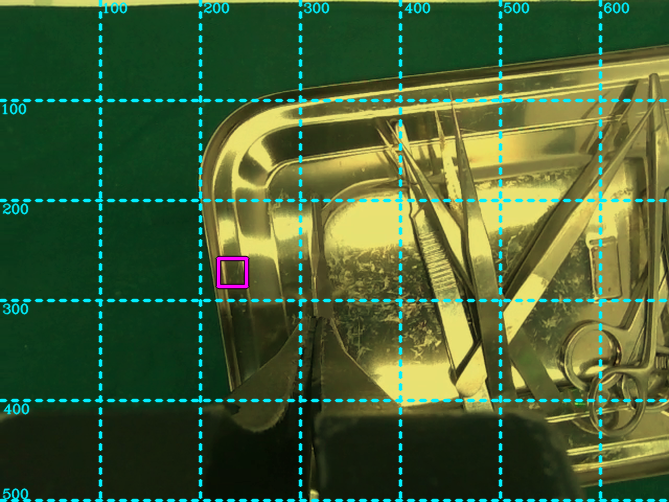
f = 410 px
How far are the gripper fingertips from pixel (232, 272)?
37 millimetres
